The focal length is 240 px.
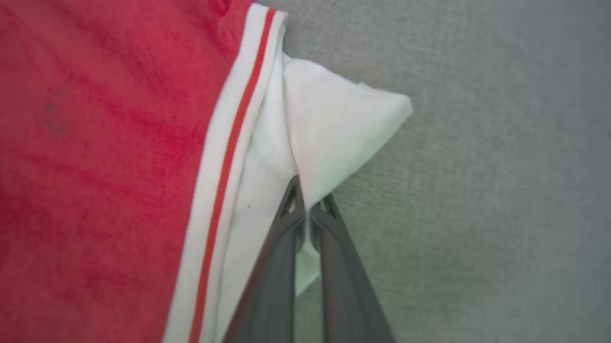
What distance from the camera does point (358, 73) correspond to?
12.6cm

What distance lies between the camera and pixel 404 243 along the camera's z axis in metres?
0.127

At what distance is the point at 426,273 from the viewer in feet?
0.426

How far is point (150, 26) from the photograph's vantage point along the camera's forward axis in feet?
0.332

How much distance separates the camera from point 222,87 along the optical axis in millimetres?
107

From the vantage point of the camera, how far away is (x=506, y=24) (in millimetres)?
152

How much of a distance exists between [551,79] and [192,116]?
0.240 meters

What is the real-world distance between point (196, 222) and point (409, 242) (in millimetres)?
110

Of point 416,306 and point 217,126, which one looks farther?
point 416,306

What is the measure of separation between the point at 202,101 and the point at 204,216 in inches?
2.05

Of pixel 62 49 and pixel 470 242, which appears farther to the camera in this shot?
pixel 470 242

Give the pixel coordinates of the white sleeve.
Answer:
[329, 123]

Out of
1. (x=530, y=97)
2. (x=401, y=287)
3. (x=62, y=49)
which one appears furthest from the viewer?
(x=530, y=97)

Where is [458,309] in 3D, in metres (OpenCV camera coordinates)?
(0.092, 0.083, 0.135)

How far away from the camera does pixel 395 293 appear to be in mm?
126

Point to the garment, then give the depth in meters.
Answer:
[120, 143], 0.099 meters

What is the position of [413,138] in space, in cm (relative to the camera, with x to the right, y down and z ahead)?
(6.1, -1.8, 13.1)

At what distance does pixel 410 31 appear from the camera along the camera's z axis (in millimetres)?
134
